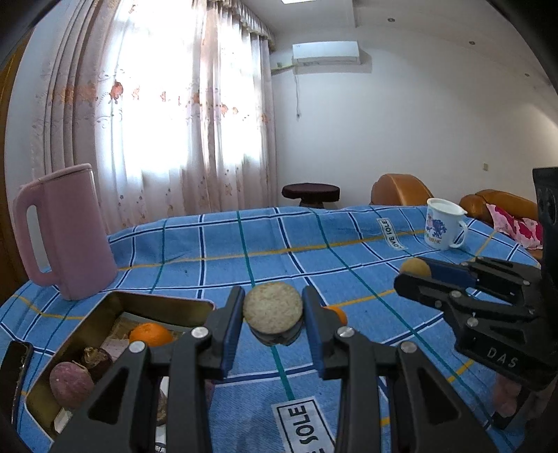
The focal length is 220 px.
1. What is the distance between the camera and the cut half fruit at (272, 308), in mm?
108 mm.
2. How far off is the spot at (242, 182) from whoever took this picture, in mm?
1897 mm.
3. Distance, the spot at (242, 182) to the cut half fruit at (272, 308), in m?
1.894 m.
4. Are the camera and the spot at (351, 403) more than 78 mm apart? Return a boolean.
False
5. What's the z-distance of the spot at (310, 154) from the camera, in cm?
241.3 cm.
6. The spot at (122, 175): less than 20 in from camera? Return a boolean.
False
